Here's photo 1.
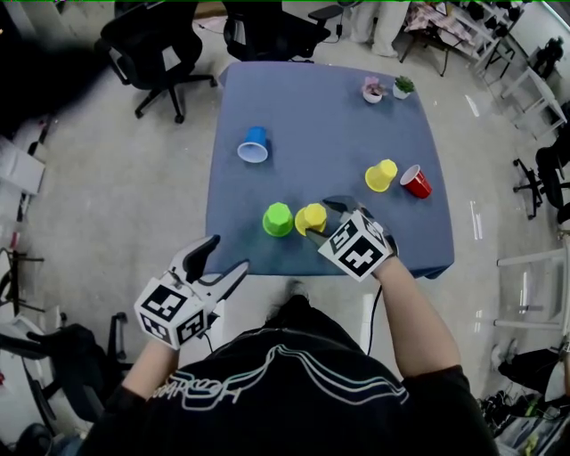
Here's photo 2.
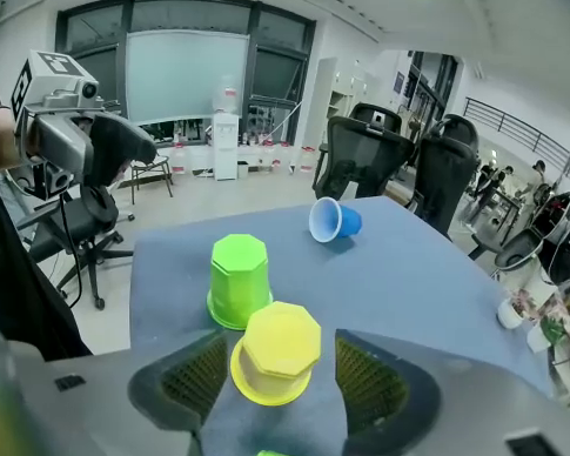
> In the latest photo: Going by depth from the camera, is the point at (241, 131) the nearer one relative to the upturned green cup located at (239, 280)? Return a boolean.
false
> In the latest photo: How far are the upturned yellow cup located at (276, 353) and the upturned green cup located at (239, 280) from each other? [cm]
6 cm
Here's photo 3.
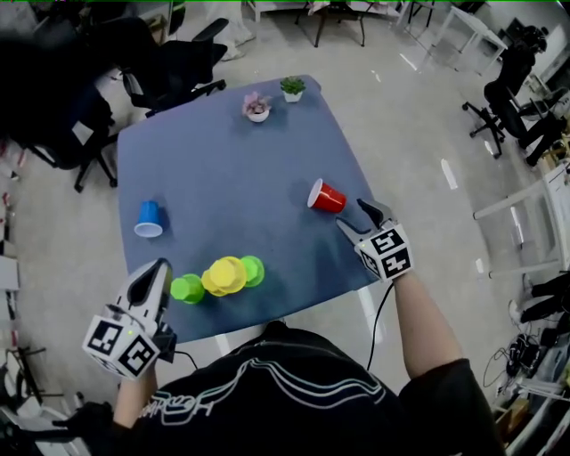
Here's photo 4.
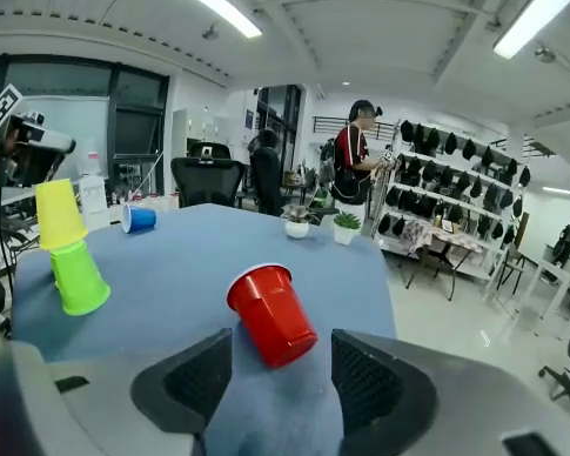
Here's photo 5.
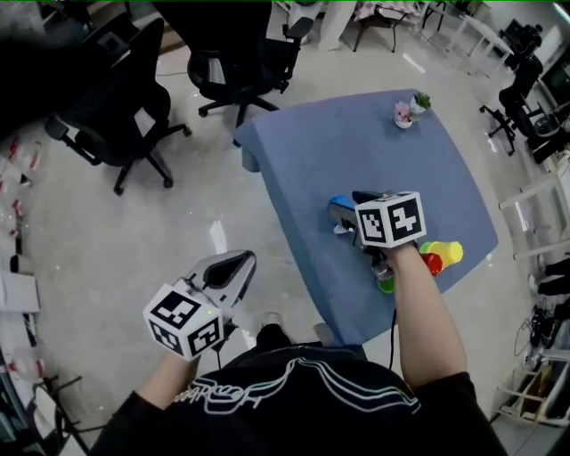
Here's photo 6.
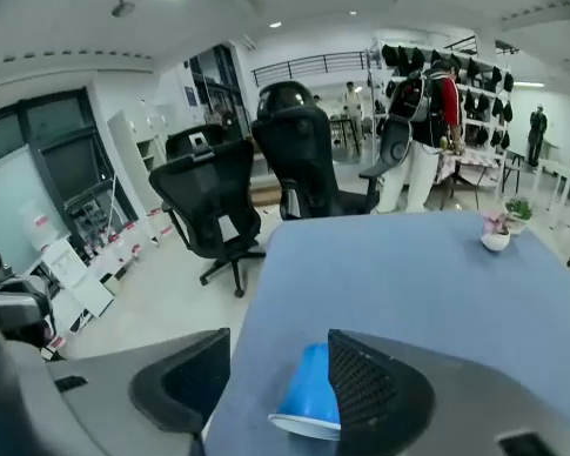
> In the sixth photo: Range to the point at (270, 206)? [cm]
249 cm
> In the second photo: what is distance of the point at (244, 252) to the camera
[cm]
14 cm
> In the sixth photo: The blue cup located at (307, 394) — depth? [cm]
11 cm
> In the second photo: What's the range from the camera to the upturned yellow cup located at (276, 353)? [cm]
8 cm
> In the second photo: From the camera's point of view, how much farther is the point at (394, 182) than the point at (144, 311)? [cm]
298 cm
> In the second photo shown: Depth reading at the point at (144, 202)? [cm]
169 cm
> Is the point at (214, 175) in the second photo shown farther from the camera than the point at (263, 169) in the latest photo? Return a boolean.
false
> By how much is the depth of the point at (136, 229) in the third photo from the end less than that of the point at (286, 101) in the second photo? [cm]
235 cm
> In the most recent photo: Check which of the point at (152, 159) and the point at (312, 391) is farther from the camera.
the point at (152, 159)
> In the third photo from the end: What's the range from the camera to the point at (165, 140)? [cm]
263 cm
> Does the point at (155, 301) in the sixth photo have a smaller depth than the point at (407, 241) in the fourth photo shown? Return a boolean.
true
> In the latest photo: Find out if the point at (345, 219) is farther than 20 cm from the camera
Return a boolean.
true
